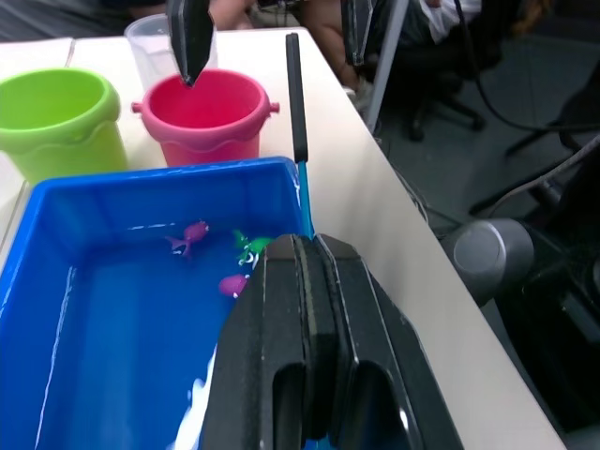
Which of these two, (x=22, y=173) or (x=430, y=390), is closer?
(x=430, y=390)

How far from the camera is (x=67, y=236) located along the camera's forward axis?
0.920 ft

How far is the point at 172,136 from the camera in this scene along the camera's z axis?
1.012 feet

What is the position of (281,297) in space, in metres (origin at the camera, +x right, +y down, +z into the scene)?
(-0.003, 0.013, 0.064)

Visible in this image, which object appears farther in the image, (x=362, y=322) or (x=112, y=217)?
(x=112, y=217)

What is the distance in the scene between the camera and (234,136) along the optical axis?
0.314 m

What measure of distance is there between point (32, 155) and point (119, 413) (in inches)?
8.59

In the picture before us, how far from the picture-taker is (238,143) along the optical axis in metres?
0.322

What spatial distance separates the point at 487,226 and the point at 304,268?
0.432 meters

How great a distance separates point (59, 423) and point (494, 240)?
17.33 inches

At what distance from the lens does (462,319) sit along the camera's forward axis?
0.295 metres

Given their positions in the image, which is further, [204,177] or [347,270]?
[204,177]

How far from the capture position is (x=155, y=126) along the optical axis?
310 millimetres

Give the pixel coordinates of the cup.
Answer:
(149,45)

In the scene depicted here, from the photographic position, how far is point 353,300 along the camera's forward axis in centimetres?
6.4

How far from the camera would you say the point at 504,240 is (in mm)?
427

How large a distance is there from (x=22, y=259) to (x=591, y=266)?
500 mm

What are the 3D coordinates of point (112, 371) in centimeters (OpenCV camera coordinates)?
(-12.3, 9.8, 24.4)
